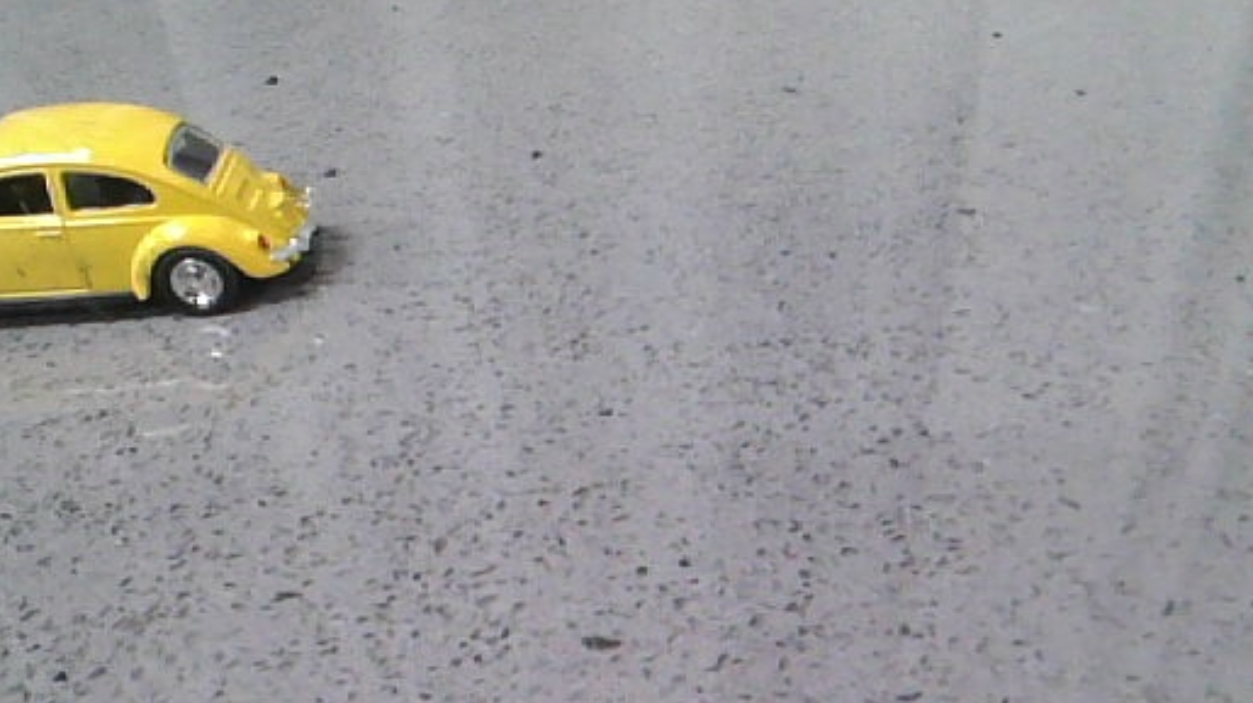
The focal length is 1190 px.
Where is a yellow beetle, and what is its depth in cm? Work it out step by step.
Pixel: (76, 200)
Edge pixels: (66, 104), (80, 296)
Span in pixels = sqrt((80 - 66)^2 + (296 - 104)^2) = 193 px
Physical span ≈ 4.6 cm
Distance = focal length * physical span / span in pixels = 1190 * 4.6 / 193 = 28.4 cm
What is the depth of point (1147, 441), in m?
0.23
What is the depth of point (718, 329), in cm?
26.8
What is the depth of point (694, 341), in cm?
26.5
